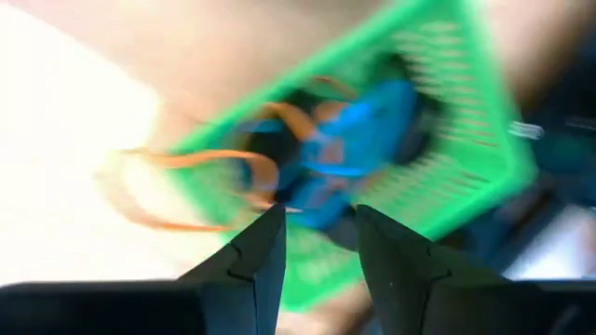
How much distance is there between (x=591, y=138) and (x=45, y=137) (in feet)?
1.09

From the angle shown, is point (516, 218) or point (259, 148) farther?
point (516, 218)

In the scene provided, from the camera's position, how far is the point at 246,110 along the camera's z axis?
0.465 feet

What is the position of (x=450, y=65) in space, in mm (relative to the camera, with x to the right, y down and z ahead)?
(79, -52, 155)

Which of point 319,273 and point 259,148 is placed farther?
point 319,273

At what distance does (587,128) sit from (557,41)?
0.212 feet

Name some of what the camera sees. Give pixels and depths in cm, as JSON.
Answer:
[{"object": "green basket", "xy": [447, 177], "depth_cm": 18.4}]

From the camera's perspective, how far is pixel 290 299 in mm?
172

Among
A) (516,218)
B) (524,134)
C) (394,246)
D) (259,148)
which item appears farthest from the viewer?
(516,218)

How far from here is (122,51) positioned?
0.544 ft

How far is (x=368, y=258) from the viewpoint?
0.307 ft

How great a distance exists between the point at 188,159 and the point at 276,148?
41 mm

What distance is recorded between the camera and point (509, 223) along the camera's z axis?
22.1 cm

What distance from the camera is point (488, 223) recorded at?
0.674ft

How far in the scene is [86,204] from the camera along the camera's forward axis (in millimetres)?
190

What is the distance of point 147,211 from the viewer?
198 millimetres

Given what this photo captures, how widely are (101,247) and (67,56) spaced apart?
0.12 meters

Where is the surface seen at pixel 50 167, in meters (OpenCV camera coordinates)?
(-0.148, 0.001, 0.180)
